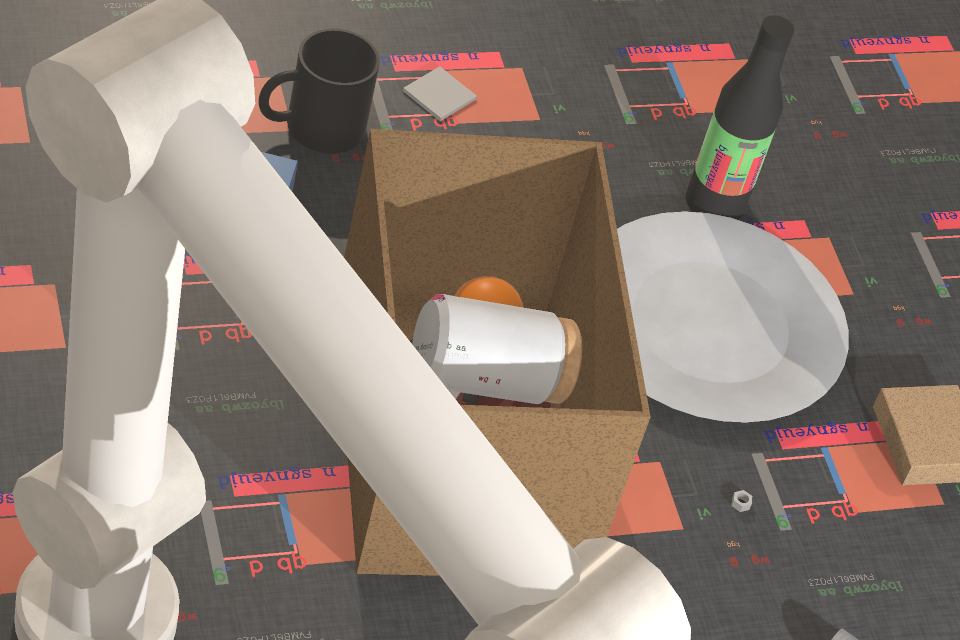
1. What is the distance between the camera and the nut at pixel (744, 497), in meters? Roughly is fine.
2.2
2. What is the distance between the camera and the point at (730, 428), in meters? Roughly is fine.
2.3
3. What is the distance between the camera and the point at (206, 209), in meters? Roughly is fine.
1.5
